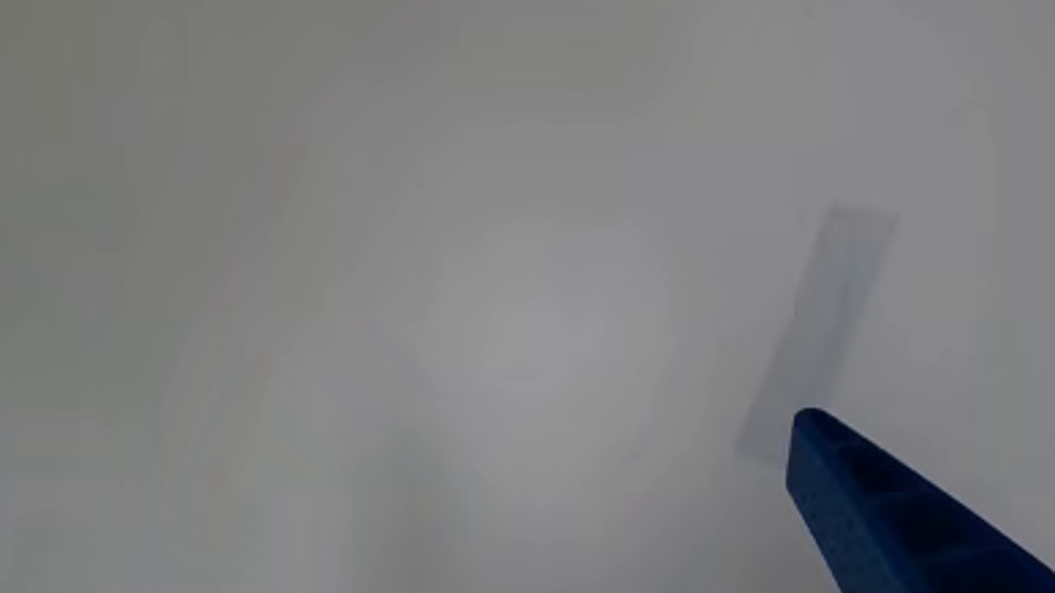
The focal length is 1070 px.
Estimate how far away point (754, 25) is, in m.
0.349
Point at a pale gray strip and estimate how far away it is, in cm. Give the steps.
Position in the image: (819, 333)
Opposite edges: (766, 463), (866, 207)
Span in pixels = √((866 − 766)² + (463 − 207)²) = 275 px
True span ≈ 8.3 cm
Distance from the camera = focal length × true span / span in pixels = 1070 × 8.3 / 275 = 32.3 cm
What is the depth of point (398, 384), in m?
0.339
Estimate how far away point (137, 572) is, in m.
0.339
